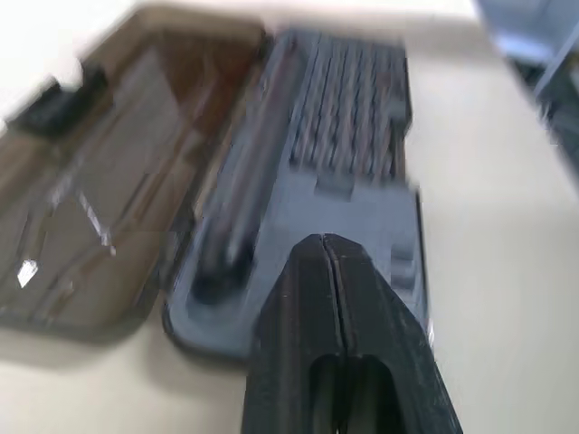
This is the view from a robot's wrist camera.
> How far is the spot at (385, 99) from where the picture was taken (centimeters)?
Depth: 18.1 centimeters.
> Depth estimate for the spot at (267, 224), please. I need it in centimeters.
Maybe 12.6 centimeters.
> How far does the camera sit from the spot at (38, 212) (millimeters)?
I'd estimate 131 millimeters.
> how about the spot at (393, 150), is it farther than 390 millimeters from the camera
No
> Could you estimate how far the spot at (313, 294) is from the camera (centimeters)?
That's 6.5 centimeters.
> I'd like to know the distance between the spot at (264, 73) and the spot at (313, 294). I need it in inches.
Looks like 5.9 inches.
